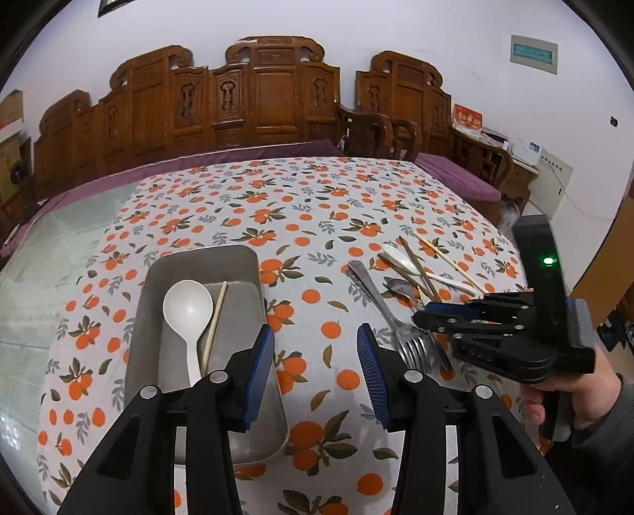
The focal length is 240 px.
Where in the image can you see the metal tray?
[253,277]

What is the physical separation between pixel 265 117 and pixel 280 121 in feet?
0.27

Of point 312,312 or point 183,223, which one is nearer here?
point 312,312

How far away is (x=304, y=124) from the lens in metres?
1.12

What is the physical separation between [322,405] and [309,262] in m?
0.18

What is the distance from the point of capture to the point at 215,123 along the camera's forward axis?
3.290ft

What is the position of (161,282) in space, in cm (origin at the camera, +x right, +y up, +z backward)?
(-16.9, -1.4, -22.8)

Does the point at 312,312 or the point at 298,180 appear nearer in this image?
the point at 312,312

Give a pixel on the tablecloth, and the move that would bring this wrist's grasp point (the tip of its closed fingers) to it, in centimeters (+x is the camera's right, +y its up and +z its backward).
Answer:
(317,206), offset (0.1, 14.9, -30.0)

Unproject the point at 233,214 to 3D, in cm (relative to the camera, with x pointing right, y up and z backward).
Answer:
(-14.4, 9.5, -39.6)

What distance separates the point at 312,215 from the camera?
407 millimetres

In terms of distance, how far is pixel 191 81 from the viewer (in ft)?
2.79

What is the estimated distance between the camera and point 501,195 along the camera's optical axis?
1.15m

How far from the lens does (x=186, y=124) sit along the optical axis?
0.96 metres

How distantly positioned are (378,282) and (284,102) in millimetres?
1176

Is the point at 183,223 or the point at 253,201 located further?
the point at 253,201

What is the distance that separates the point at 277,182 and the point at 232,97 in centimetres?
89.8

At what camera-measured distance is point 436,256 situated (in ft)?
1.15

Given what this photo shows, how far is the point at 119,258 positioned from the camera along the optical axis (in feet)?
0.97
